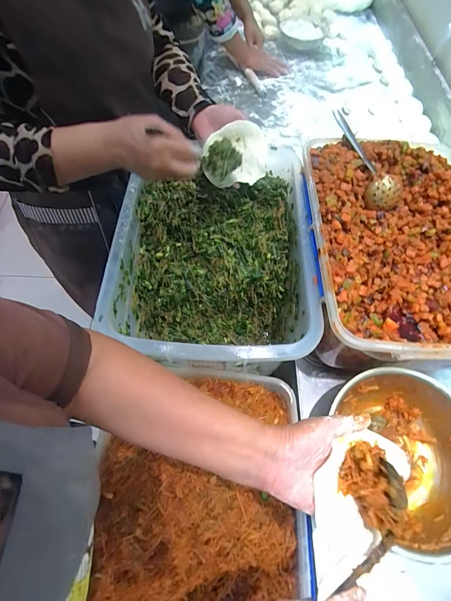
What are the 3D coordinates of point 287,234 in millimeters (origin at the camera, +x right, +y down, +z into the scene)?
(119, -125, 628)

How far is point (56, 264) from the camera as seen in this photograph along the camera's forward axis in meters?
0.797

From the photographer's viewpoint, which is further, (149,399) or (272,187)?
(272,187)

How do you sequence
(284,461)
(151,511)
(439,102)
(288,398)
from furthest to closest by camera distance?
(439,102) → (288,398) → (151,511) → (284,461)

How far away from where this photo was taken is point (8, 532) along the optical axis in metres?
0.199

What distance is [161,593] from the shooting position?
1.403ft

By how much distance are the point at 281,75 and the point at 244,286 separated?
83.7 centimetres

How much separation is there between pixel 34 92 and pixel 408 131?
919mm

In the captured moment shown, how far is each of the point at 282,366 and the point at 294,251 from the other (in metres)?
0.212

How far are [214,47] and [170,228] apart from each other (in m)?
0.840

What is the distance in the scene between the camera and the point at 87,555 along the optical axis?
1.061ft

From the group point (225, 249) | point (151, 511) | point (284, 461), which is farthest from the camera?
point (225, 249)

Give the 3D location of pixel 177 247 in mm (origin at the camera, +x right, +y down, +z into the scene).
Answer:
(-95, -103, 643)

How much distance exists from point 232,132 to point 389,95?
71.4 cm

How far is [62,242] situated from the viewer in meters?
0.738

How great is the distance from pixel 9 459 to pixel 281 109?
1.087 m

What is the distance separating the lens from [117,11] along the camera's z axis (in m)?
0.489

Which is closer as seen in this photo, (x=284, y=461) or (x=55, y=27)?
(x=284, y=461)

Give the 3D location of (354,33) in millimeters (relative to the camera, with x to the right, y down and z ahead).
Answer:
(460, -953, 1172)

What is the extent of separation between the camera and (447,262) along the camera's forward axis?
1.821 feet

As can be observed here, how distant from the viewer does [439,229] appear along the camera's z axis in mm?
552

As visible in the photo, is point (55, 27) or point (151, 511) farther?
point (55, 27)

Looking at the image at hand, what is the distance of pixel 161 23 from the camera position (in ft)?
2.161
